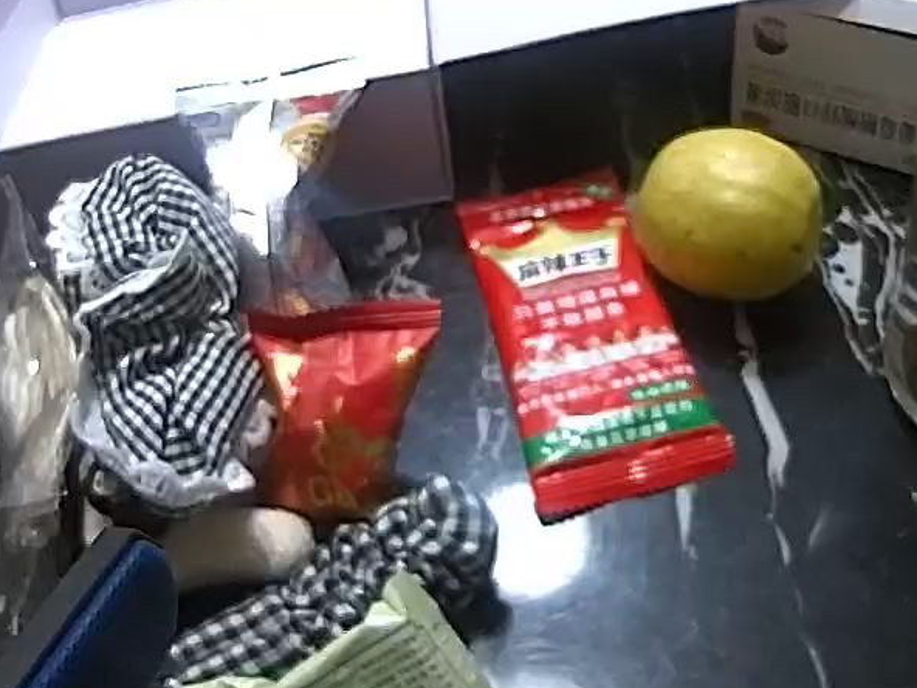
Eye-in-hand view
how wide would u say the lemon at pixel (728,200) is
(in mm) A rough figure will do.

Approx. 58 mm.

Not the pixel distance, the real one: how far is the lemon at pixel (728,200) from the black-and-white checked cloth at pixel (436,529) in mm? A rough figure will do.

Approx. 128 mm.

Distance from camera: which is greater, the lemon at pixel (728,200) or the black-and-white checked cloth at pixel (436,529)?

The lemon.

